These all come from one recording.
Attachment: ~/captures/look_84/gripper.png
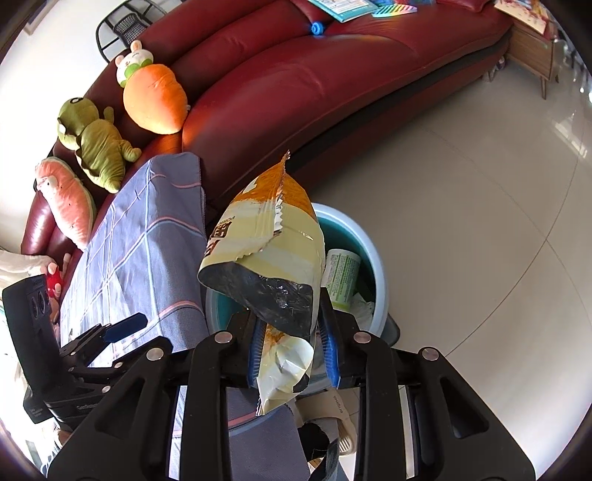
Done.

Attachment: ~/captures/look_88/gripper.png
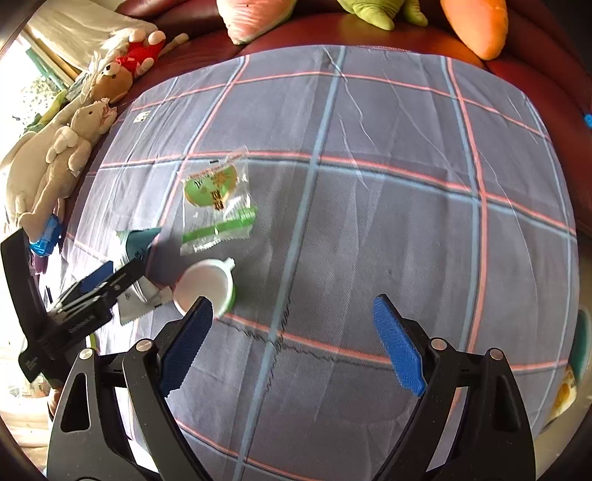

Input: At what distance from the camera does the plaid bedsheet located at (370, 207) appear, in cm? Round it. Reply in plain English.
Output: The camera depth at the plaid bedsheet located at (370, 207) is 19 cm.
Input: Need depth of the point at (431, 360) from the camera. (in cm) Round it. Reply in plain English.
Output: The camera sees the point at (431, 360) at a depth of 6 cm.
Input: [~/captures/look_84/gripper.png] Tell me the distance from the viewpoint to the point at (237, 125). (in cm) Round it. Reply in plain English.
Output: The point at (237, 125) sits 48 cm from the camera.
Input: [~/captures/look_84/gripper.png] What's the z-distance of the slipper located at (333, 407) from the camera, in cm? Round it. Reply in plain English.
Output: The slipper located at (333, 407) appears at a camera distance of 48 cm.
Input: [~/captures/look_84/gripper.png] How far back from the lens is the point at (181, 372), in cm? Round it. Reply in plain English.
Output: The point at (181, 372) is at a depth of 6 cm.
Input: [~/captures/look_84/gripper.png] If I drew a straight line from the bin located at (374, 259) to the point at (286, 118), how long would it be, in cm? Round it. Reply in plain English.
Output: Going straight from the bin located at (374, 259) to the point at (286, 118) covers 39 cm.
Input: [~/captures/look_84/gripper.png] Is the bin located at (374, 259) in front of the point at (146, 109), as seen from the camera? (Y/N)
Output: Y
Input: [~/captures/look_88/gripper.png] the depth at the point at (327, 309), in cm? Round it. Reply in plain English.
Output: The point at (327, 309) appears at a camera distance of 17 cm.
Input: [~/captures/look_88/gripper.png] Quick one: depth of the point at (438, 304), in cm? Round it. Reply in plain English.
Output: The point at (438, 304) appears at a camera distance of 15 cm.
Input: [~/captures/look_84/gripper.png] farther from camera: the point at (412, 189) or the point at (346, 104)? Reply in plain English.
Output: Out of the point at (412, 189) and the point at (346, 104), the one further from the camera is the point at (412, 189).
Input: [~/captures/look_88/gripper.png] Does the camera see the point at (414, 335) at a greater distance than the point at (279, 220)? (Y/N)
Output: N
